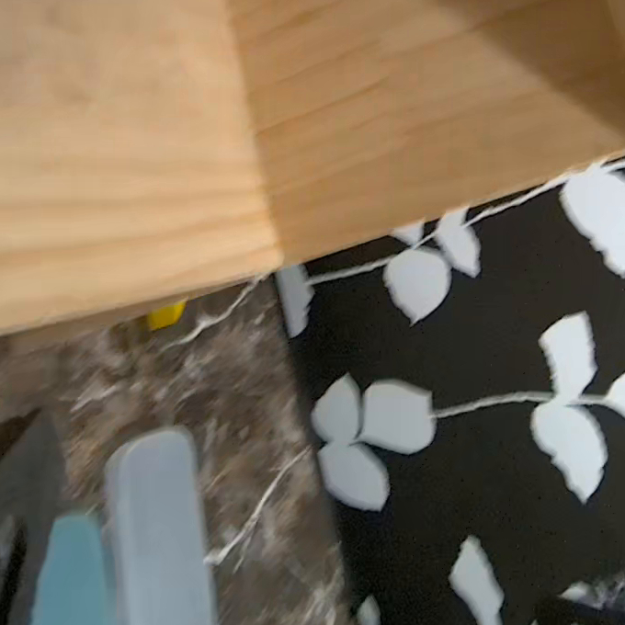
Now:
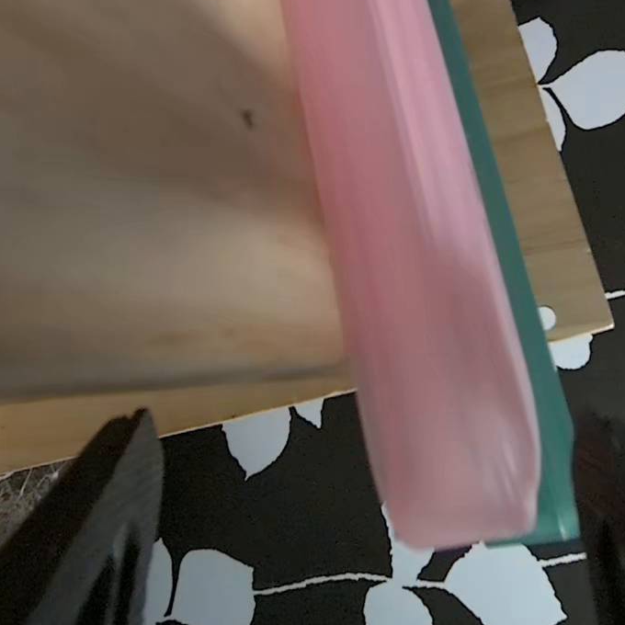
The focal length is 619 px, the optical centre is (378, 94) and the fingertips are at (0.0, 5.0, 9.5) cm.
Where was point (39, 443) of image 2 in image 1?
[321, 236]
